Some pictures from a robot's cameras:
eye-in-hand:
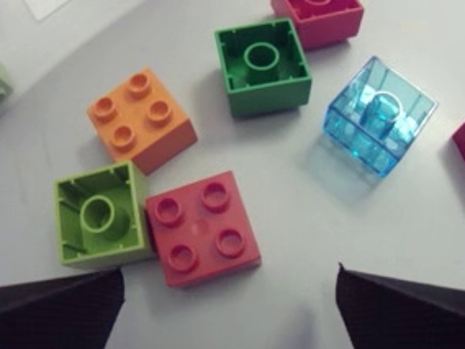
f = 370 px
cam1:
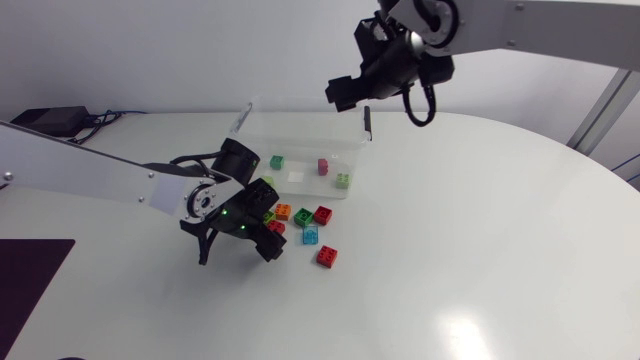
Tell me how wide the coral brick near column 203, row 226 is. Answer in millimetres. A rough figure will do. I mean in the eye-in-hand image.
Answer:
I'd estimate 31 mm.
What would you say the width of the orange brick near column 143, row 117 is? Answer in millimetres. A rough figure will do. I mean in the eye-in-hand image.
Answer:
31 mm, roughly.
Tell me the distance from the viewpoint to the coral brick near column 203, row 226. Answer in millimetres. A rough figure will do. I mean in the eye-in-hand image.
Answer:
Estimated at 120 mm.
